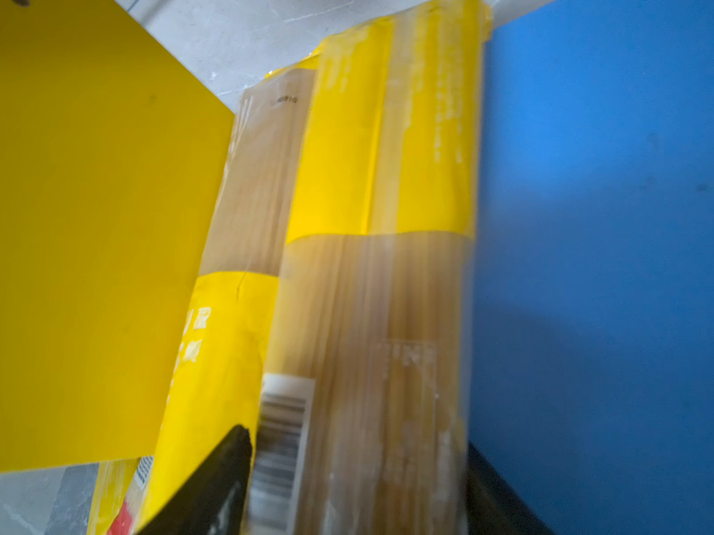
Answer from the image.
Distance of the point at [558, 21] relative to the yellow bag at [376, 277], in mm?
~133 millimeters
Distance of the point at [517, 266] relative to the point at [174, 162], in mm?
~175 millimeters
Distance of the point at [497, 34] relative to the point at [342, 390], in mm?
~164 millimeters
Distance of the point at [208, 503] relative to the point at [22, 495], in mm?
~796 millimeters
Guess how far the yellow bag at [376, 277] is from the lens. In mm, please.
~100 millimeters
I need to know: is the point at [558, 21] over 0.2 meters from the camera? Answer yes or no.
no
